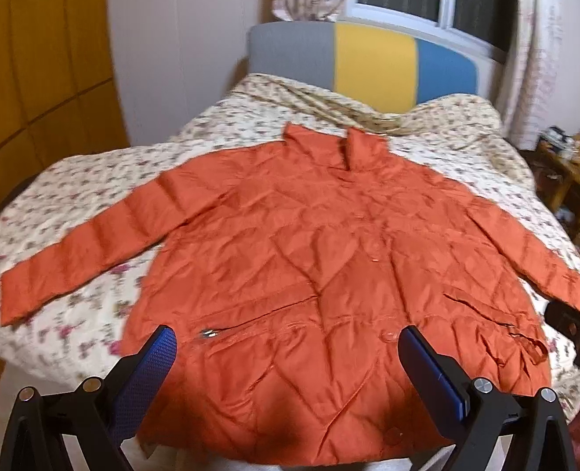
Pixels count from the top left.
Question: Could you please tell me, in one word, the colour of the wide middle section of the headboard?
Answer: Yellow

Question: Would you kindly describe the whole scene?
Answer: A quilted jacket is spread out on a bed with a floral cover, its sleeves stretched to either side. Behind it are a headboard and a window with patterned curtains. Dark gripper parts are visible at the lower left and lower right of the view.

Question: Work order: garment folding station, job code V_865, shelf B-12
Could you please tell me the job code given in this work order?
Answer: V_865

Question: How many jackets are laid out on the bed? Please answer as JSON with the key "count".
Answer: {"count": 1}

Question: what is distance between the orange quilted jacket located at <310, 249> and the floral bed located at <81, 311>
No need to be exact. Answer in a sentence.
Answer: From the orange quilted jacket located at <310, 249> to the floral bed located at <81, 311> it is 31 cm.

